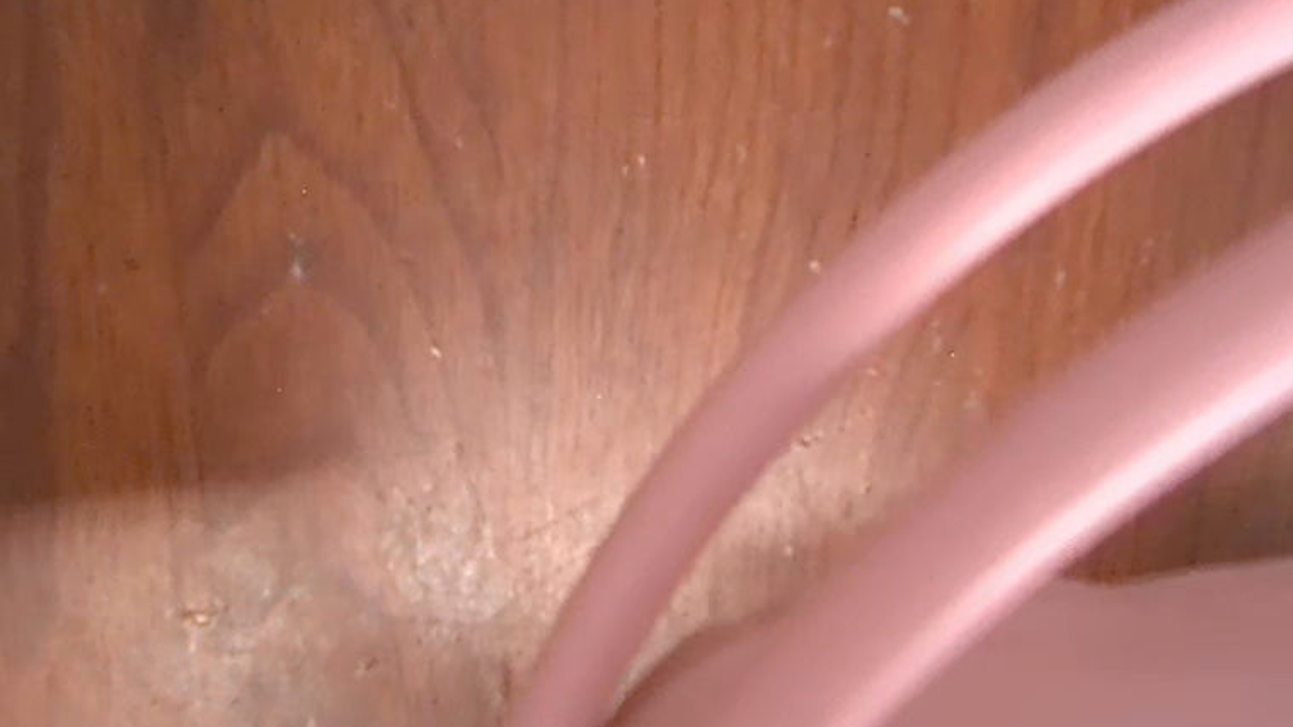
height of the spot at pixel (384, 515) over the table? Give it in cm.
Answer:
0.0 centimetres
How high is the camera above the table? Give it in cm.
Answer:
13.0 centimetres
